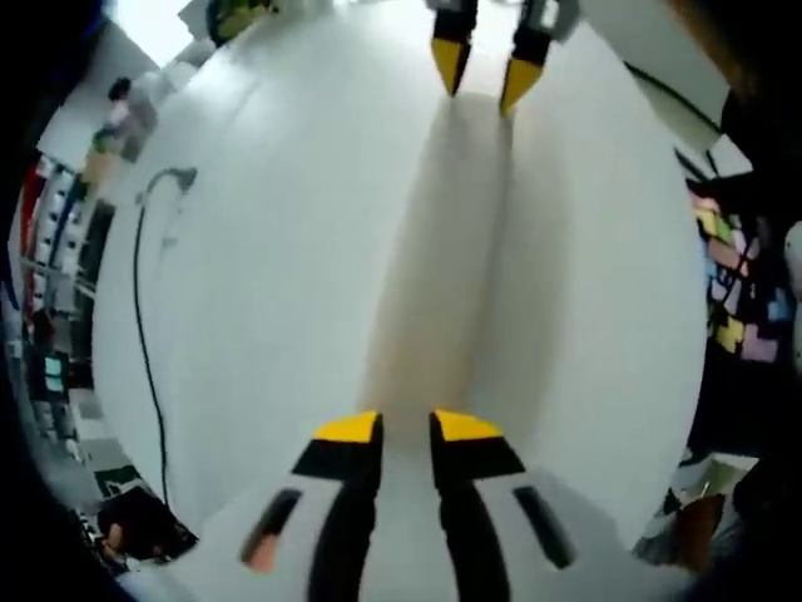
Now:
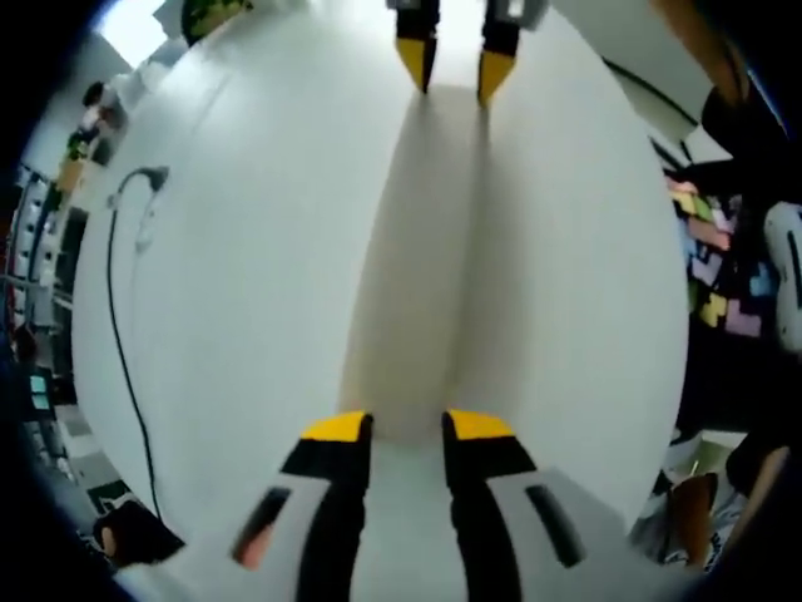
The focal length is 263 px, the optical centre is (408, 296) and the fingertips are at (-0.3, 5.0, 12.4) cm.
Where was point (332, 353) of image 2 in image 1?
[353, 357]
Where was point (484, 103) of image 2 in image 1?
[506, 112]
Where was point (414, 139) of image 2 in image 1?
[442, 144]
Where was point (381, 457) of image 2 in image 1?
[393, 458]
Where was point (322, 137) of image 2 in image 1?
[349, 143]
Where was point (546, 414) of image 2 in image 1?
[564, 424]
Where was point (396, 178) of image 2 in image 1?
[423, 184]
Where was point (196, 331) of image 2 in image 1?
[218, 328]
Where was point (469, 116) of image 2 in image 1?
[493, 124]
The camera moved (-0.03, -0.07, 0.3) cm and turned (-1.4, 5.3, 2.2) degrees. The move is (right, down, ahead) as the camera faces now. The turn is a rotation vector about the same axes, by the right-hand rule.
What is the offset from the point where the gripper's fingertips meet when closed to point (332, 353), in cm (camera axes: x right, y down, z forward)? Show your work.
Same point in image 1: (353, 357)
Lens distortion: small
With the camera's turn undone = (353, 357) rotated by (1.4, -5.3, -2.2) degrees = (330, 354)
Parallax in x = 330 - 332 = -2 px, too small to triangulate
Depth ≈ 15.3 cm
Right of the camera ≈ -4.6 cm
Down from the camera ≈ 3.4 cm
From the fingertips = (right, down, depth) - fingertips = (-4.6, 3.4, 15.3) - (-0.3, 5.0, 12.4) = (-4.3, -1.6, 2.9) cm
Would the fingertips close on that exact spot? no
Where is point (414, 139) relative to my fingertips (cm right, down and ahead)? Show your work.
Same point in image 1: (442, 144)
Lens distortion: too large to triangulate
Depth ≈ 13.5 cm
Right of the camera ≈ 0.3 cm
Down from the camera ≈ -9.2 cm
From the fingertips = (right, down, depth) - fingertips = (0.3, -9.2, 13.5) - (-0.3, 5.0, 12.4) = (0.6, -14.2, 1.1) cm
Would the fingertips close on that exact spot? no
